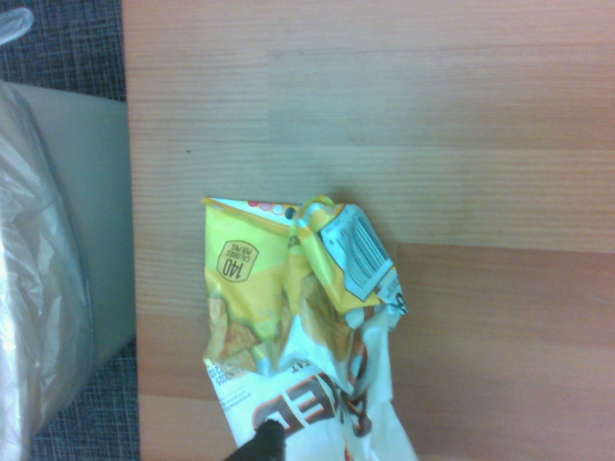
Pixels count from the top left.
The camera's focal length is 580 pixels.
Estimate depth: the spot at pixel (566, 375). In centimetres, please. About 26.7cm.
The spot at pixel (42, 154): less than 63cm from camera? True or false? True
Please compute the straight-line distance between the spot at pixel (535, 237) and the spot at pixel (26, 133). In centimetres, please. The distance is about 36.0cm.
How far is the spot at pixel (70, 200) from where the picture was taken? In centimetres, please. 48.0cm from the camera.
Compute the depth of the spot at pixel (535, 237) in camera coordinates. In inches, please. 10.3in.
